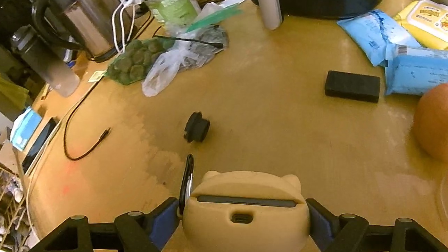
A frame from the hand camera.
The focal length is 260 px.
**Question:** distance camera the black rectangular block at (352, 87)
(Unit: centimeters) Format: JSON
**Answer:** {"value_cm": 29}

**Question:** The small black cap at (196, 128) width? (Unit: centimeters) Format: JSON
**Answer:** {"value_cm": 3}

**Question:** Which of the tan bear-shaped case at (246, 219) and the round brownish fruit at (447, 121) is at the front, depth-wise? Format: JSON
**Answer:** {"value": "tan bear-shaped case"}

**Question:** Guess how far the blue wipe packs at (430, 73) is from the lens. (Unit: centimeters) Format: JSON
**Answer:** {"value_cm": 24}

